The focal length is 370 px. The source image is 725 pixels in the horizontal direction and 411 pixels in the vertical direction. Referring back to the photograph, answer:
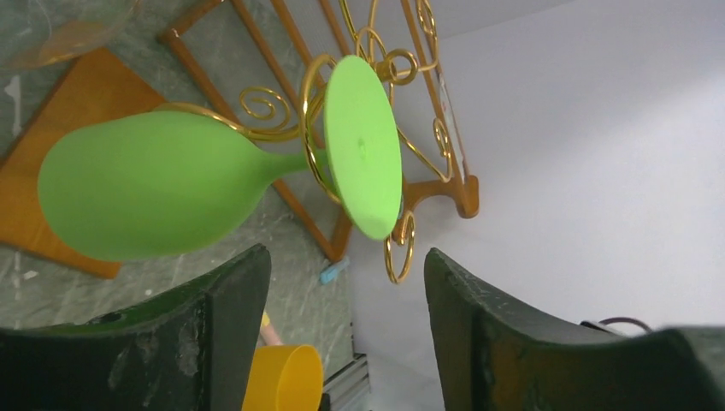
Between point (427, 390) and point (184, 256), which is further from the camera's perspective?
point (427, 390)

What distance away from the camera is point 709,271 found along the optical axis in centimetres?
61.1

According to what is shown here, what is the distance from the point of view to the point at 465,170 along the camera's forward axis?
734 millimetres

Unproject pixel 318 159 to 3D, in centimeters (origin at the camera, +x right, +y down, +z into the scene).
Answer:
(-1.5, -1.7, 13.0)

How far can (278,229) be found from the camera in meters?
0.633

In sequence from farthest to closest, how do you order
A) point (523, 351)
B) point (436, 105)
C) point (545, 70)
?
point (545, 70)
point (436, 105)
point (523, 351)

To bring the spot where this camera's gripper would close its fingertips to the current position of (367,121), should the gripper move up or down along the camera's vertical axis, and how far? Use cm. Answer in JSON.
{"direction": "up", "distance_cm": 5.4}

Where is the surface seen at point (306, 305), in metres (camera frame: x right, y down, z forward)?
(-0.101, 0.179, 0.680)

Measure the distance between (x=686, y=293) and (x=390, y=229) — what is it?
0.720 m

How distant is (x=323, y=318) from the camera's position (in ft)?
2.402

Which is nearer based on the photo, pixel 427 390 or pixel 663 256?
pixel 663 256

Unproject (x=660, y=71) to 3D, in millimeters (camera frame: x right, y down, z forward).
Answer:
(534, -243, 651)

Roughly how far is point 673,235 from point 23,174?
89.1 cm

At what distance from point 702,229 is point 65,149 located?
849 millimetres

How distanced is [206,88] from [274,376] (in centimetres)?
37.8

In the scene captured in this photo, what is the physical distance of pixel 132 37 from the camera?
42.7cm

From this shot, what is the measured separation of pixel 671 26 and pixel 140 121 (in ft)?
2.799

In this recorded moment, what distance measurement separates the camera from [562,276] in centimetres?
70.0

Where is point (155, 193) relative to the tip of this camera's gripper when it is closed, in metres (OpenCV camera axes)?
(-0.087, -0.024, 0.015)

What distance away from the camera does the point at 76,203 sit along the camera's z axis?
17.4cm

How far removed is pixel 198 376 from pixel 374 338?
831 millimetres

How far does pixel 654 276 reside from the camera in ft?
2.101

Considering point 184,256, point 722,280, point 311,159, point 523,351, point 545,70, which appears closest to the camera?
point 523,351

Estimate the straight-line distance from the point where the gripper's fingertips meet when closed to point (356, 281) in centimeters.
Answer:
75.8

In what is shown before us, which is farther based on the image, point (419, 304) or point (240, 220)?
point (419, 304)

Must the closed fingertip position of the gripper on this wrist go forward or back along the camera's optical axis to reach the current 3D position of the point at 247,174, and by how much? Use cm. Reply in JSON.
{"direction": "forward", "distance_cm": 2.1}

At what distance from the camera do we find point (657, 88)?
652mm
